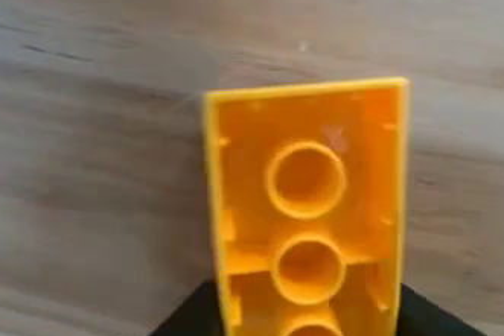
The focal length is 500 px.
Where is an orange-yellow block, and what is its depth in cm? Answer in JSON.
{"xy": [306, 140], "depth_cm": 8.4}
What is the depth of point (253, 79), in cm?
10.4
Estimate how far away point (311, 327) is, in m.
0.094
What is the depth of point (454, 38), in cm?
10.3
